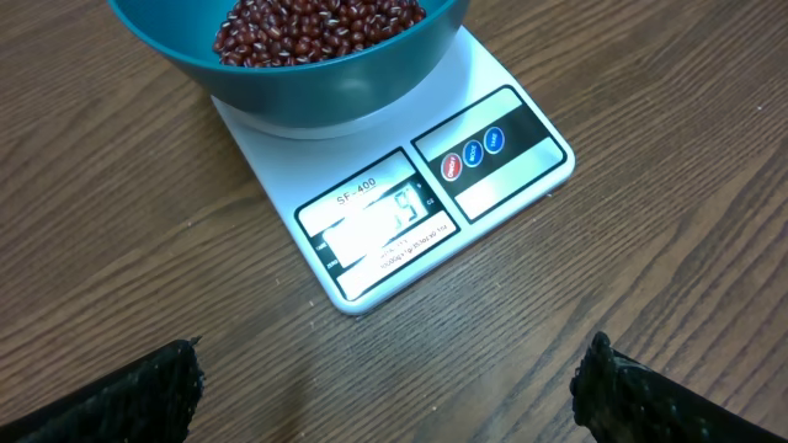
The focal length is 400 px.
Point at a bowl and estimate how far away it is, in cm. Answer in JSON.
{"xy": [326, 92], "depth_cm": 15.0}
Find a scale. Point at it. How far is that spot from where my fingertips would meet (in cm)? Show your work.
Where the fingertips would meet: at (390, 364), depth ≈ 9.5 cm
Scale: at (395, 183), depth ≈ 21.0 cm
Ahead = object depth - fingertip depth = 21.0 - 9.5 = 11.5 cm
Right of the fingertips ≈ 0.2 cm
Down from the fingertips ≈ -5.4 cm
Total distance = √(ahead² + right² + down²) = √(11.5² + 0.2² + (-5.4)²) = 12.7 cm
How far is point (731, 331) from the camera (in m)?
0.194
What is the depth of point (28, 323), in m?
0.213
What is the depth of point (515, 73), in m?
0.255
